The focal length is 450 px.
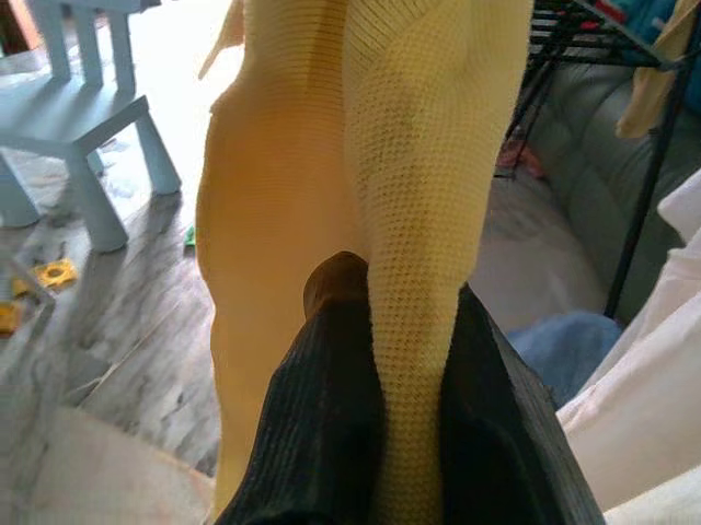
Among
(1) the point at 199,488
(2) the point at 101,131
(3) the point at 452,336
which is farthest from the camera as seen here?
(2) the point at 101,131

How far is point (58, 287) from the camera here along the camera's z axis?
985 mm

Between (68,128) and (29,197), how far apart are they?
0.924 feet

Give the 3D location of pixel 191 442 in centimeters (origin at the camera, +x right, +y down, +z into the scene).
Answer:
(-27.3, 31.6, 76.4)

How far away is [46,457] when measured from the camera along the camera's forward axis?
29.39 inches

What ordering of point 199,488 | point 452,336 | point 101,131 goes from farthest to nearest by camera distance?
point 101,131
point 199,488
point 452,336

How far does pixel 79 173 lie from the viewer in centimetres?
93.1

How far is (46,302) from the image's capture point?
37.33 inches

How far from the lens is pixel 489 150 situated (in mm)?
65

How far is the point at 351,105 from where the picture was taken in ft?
0.215

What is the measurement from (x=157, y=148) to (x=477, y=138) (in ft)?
4.054

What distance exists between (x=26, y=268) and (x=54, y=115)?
1.085 ft

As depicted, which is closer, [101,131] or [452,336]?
[452,336]

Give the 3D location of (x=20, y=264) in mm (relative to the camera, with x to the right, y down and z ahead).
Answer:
(-682, 11, 917)

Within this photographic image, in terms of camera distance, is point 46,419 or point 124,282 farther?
point 124,282

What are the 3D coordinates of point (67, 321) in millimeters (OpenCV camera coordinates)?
(-589, 129, 924)

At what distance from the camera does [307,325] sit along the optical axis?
67mm

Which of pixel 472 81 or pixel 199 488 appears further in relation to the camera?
pixel 199 488

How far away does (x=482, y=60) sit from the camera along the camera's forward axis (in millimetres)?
66

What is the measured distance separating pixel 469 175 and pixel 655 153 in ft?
2.928

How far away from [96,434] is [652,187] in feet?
3.512

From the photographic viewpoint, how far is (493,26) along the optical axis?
68mm

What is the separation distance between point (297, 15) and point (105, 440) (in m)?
0.876
